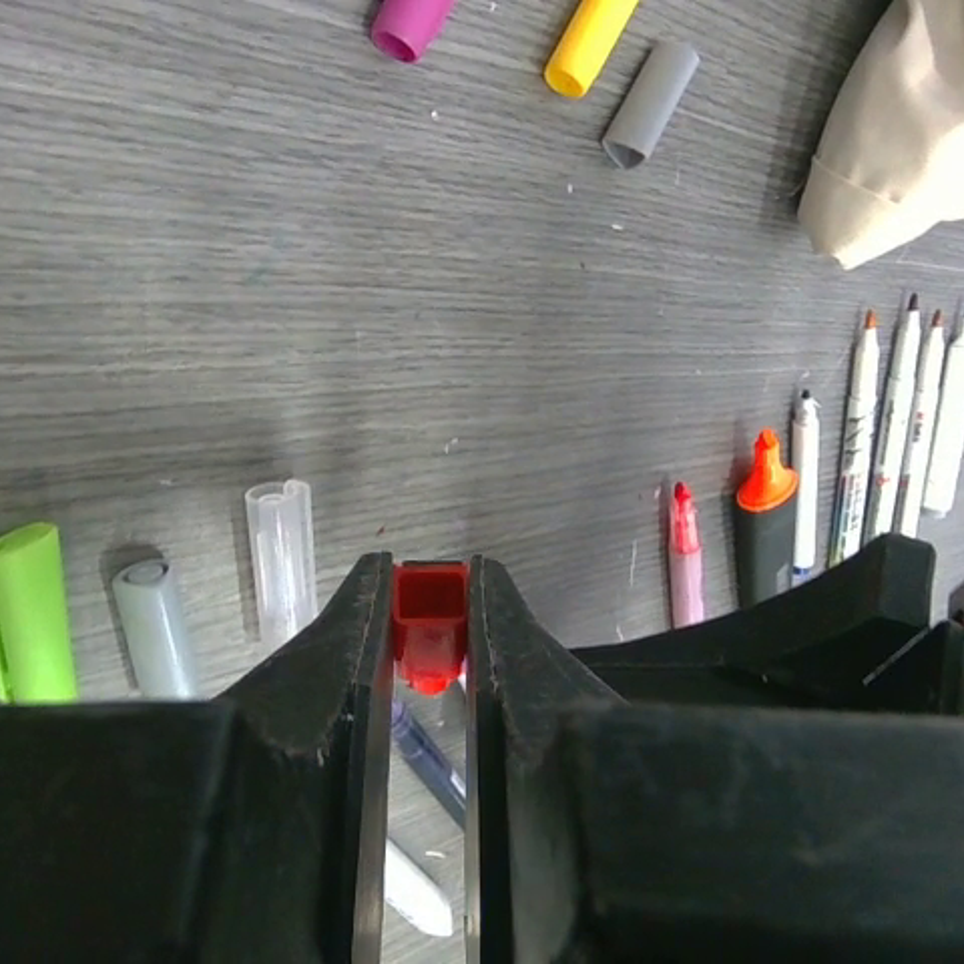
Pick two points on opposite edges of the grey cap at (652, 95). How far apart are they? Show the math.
Real size: about 3.3 cm
Edge pixels: (616, 165), (681, 42)
Size in the image = sqrt((681 - 616)^2 + (165 - 42)^2) = 139 px
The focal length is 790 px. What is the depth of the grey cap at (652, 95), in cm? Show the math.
Depth = focal length * real size / size in the image = 790 * 3.3 / 139 = 18.8 cm
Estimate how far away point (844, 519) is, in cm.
34.4
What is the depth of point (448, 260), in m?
0.184
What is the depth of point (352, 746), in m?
0.072
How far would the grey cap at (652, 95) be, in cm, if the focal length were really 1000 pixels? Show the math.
Depth = focal length * real size / size in the image = 1000 * 3.3 / 139 = 23.7 cm
